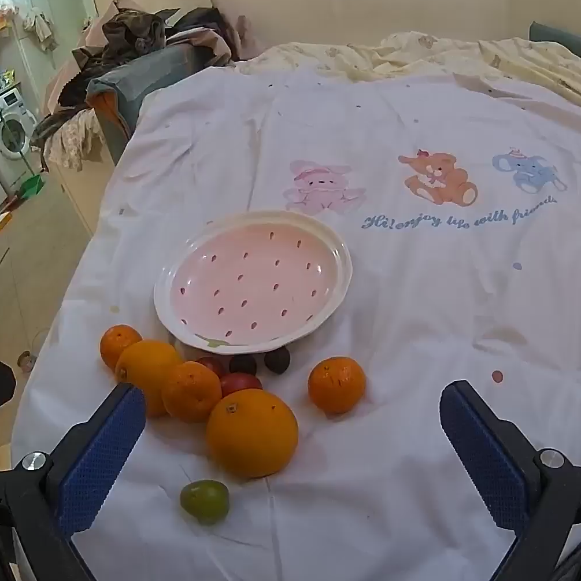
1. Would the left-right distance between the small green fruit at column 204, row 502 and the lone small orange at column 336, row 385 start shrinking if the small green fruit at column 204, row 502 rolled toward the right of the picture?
Yes.
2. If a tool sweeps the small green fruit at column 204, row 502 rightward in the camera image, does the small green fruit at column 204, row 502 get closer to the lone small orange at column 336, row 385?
Yes.
